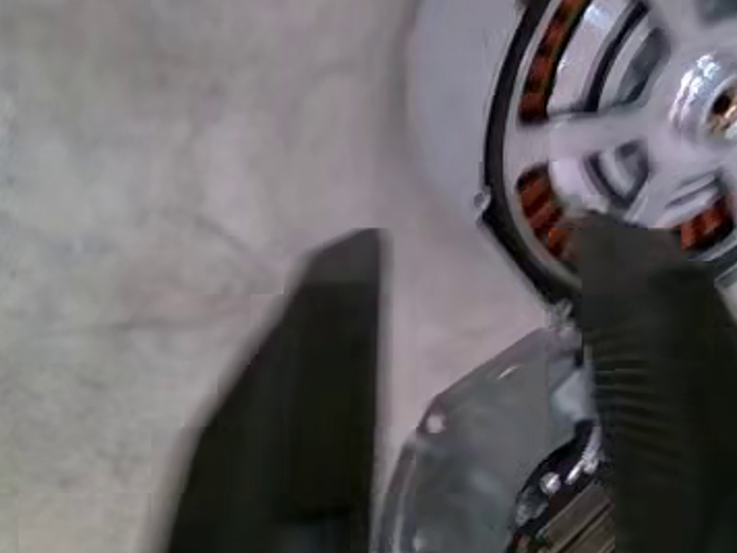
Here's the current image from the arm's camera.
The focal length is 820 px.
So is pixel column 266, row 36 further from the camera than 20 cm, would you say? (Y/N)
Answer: N
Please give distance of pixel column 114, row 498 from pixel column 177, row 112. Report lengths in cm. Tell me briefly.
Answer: About 8 cm, straight-line.
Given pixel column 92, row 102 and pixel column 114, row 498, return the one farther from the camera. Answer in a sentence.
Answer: Pixel column 114, row 498 is the farther one.
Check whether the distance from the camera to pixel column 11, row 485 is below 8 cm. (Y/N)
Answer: N
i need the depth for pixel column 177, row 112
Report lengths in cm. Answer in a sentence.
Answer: Pixel column 177, row 112 sits about 13 cm away.
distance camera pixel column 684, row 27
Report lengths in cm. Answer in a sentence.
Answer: The camera is 13 cm from pixel column 684, row 27.
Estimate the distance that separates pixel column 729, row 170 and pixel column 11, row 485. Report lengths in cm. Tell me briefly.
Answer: Somewhere around 15 cm.
